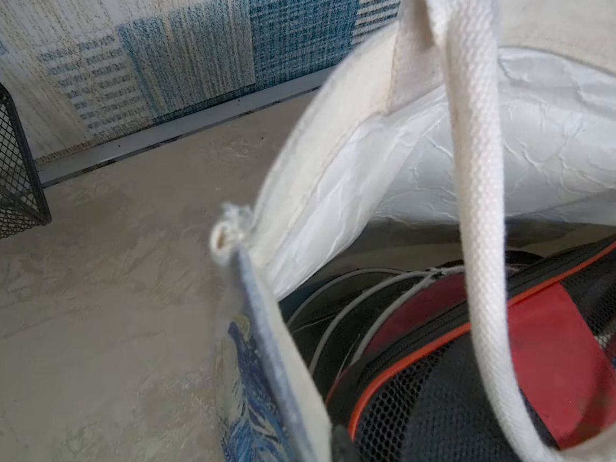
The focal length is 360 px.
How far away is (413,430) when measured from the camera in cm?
15.0

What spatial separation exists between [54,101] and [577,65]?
414 mm

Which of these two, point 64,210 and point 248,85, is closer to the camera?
point 64,210

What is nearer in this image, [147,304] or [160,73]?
[147,304]

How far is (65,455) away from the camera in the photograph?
0.303 m

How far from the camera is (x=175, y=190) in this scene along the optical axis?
1.290 ft

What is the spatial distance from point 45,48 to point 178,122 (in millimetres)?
139

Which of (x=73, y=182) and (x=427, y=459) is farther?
(x=73, y=182)

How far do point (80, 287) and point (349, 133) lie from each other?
332 millimetres

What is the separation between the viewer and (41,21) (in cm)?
30.6

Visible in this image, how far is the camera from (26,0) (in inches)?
11.43

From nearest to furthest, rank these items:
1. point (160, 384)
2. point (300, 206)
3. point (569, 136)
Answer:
1. point (300, 206)
2. point (569, 136)
3. point (160, 384)

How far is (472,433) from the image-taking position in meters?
0.154

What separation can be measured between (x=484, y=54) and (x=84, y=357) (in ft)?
1.209

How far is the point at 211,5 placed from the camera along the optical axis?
361mm

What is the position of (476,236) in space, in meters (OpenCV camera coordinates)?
(0.053, 0.002, 0.111)

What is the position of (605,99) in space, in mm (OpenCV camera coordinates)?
(134, -55, 157)

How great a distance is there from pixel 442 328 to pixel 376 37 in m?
0.122

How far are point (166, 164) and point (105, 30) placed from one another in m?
0.123

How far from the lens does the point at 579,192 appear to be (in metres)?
0.205

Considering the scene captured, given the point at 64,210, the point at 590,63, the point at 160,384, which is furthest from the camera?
the point at 64,210

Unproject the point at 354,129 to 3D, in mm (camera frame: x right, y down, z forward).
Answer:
(15, -31, 119)

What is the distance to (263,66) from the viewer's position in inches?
17.77
